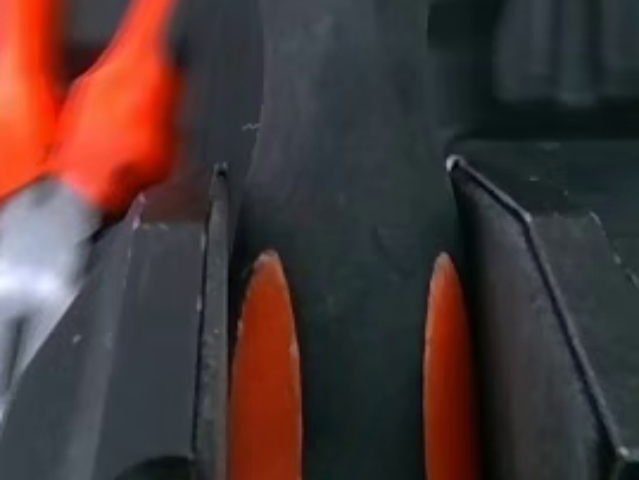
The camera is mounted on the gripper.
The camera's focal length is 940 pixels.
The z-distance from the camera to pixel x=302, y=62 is 9 centimeters.
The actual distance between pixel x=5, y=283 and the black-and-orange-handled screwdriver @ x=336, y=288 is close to 9 centimeters.
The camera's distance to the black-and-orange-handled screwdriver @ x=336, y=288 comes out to 8 centimeters.
